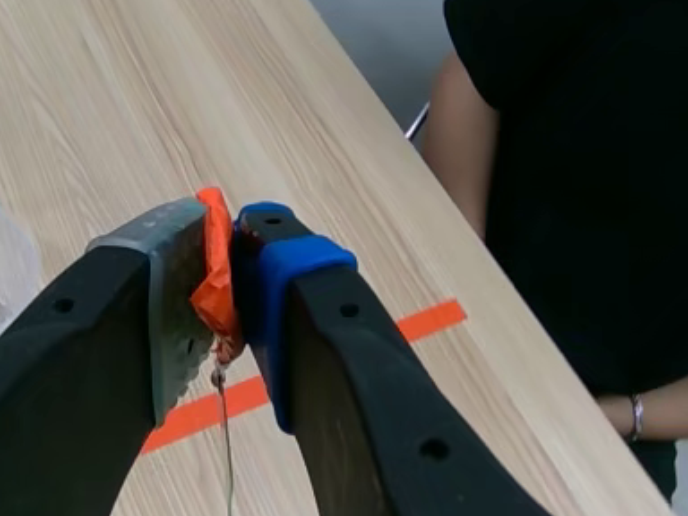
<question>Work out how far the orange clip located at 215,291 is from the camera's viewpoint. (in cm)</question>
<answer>Roughly 11.5 cm.</answer>
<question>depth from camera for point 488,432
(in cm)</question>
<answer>The depth is 54.1 cm.</answer>
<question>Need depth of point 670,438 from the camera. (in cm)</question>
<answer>It's about 77.1 cm away.</answer>
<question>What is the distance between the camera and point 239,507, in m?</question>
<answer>The camera is 0.444 m from point 239,507.</answer>
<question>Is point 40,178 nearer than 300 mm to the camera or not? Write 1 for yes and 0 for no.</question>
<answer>0</answer>
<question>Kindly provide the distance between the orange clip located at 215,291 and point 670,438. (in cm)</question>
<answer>It's about 77.3 cm.</answer>
